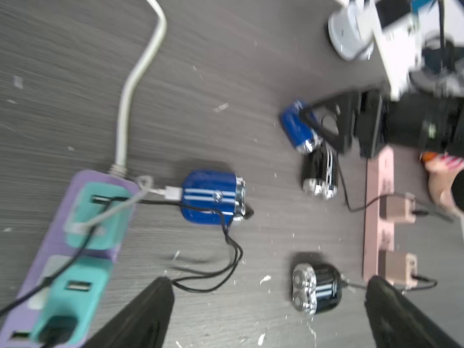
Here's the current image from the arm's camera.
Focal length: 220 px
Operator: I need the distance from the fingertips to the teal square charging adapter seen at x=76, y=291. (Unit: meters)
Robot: 0.151 m
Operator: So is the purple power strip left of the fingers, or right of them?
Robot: left
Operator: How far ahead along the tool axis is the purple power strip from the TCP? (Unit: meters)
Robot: 0.027 m
